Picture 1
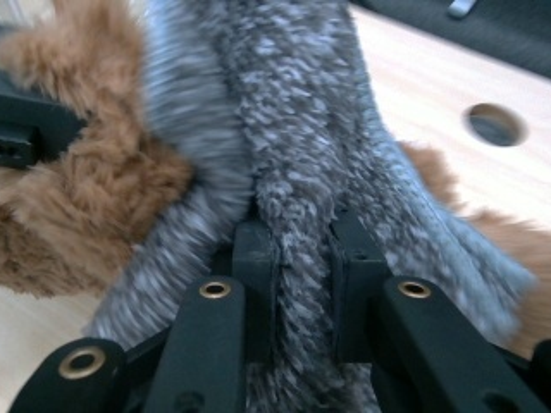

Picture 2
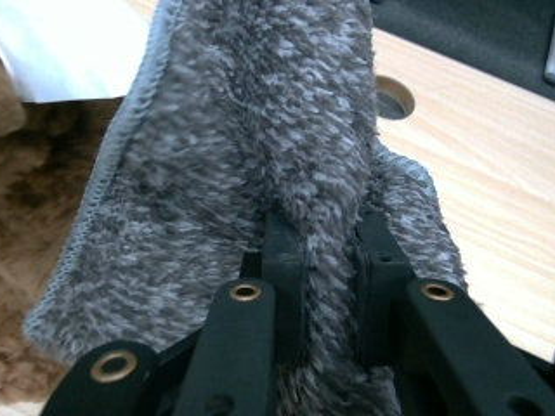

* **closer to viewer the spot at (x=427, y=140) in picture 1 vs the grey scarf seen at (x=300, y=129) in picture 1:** grey scarf seen at (x=300, y=129) in picture 1
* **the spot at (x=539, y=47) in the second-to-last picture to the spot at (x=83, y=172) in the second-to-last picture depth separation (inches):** 52.1
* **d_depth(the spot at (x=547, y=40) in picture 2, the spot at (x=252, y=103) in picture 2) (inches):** 58.1
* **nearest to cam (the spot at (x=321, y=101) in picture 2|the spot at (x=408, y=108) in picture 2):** spot at (x=321, y=101) in picture 2
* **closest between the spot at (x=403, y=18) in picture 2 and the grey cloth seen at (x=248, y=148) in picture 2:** grey cloth seen at (x=248, y=148) in picture 2
